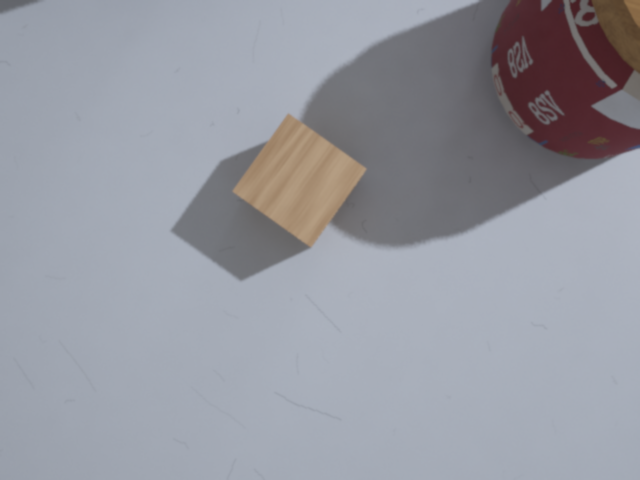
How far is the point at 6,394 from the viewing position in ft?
0.972

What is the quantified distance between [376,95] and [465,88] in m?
0.041

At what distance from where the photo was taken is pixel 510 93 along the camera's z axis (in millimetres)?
280

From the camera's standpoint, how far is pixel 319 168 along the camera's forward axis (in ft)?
0.856

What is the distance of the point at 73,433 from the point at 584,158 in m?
0.262

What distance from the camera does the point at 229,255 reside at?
0.298m

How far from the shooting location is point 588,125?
0.804 ft

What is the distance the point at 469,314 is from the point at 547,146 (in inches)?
3.26

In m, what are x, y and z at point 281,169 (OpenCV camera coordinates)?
(-0.015, -0.028, 0.261)

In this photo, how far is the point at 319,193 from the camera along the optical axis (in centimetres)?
26.1

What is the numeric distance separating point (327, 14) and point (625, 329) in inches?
7.82

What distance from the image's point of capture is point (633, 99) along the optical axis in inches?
8.16

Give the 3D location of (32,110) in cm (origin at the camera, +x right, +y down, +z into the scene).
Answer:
(-13.1, -5.9, 29.9)

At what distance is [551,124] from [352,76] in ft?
0.298

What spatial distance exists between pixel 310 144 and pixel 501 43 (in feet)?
0.311

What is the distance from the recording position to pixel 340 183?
261mm

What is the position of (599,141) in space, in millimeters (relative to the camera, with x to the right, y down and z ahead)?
(110, -39, 257)

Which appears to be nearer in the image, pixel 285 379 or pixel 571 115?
pixel 571 115

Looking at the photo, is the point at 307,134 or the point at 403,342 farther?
the point at 403,342

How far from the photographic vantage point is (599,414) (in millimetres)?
299

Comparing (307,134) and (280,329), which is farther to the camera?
(280,329)
